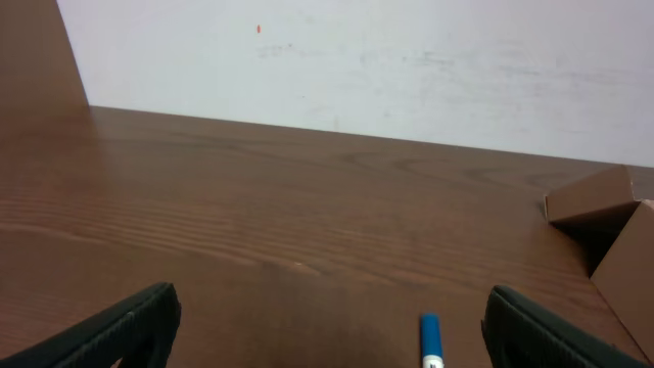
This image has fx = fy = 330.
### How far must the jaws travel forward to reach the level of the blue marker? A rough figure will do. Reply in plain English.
Measured along the approach axis, the fingertips are short of the blue marker by 120 millimeters.

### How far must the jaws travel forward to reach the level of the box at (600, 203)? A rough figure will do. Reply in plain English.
Measured along the approach axis, the fingertips are short of the box by 226 millimeters.

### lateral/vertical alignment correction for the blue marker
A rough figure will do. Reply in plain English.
The alignment correction needed for the blue marker in the gripper frame is 83 millimeters right and 152 millimeters down.

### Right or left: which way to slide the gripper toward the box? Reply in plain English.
Horizontally, the box is offset from the gripper to the right.

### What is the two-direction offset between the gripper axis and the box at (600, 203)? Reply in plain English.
Aligning the claw with the box at (600, 203) in the end effector's frame takes 280 millimeters right and 95 millimeters down.

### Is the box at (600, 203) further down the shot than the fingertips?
No.

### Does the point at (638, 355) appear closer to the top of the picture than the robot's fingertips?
No.

